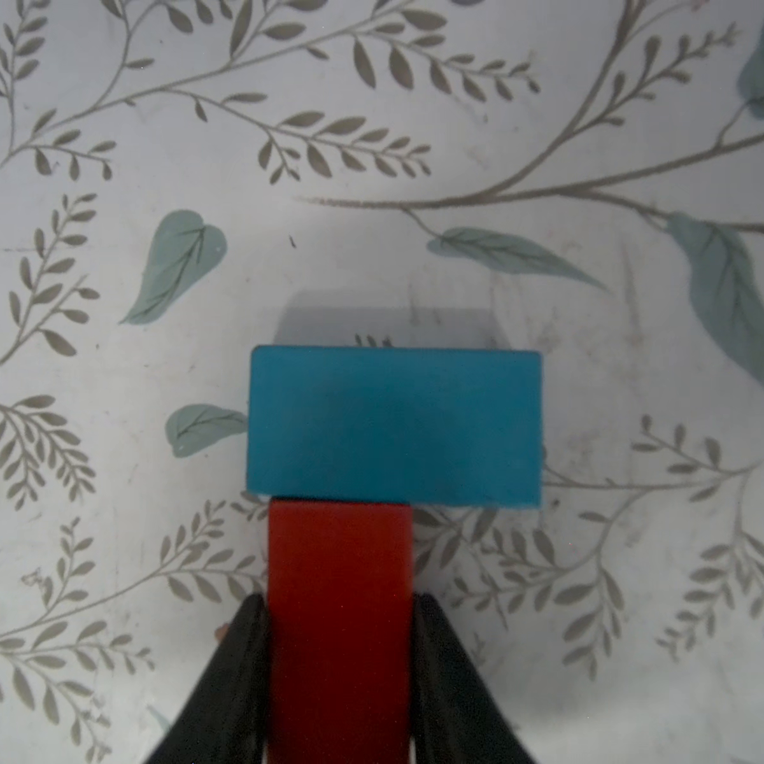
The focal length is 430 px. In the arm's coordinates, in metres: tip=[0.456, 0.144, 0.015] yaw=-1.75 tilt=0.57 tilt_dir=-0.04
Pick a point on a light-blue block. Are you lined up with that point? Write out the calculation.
Light-blue block: pixel (391, 425)
Spot straight below the gripper: (347, 619)
Gap right in the image ≈ 0.010 m
Gap up in the image ≈ 0.040 m
Image right, in the arm's axes = (cos(yaw), sin(yaw)) = (cos(-1.75), sin(-1.75)) = (-0.178, -0.984)
Image up, in the arm's axes = (-sin(yaw), cos(yaw)) = (0.984, -0.178)
Move = gap right × image right + gap up × image up = 0.010 × (-0.178, -0.984) + 0.040 × (0.984, -0.178) = (0.038, -0.017) m
Goal = tip + move = (0.456, 0.144) + (0.038, -0.017) = (0.494, 0.127) m
Length of the move = √(0.038² + (-0.017)²) = 0.042 m
Lined up (within 0.02 m)? 0.042 ≥ 0.02, so no
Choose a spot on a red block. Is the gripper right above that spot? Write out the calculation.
Red block: pixel (340, 595)
Spot straight below the gripper: (347, 619)
Gap right in the image ≈ 0.000 m
Gap up in the image ≈ 0.010 m
Image right, in the arm's axes = (cos(yaw), sin(yaw)) = (cos(-1.75), sin(-1.75)) = (-0.178, -0.984)
Image up, in the arm's axes = (-sin(yaw), cos(yaw)) = (0.984, -0.178)
Move = gap right × image right + gap up × image up = 0.000 × (-0.178, -0.984) + 0.010 × (0.984, -0.178) = (0.010, -0.002) m
Goal = tip + move = (0.456, 0.144) + (0.010, -0.002) = (0.466, 0.142) m
Length of the move = √(0.010² + (-0.002)²) = 0.010 m
Lined up (within 0.02 m)? 0.010 < 0.02, so yes
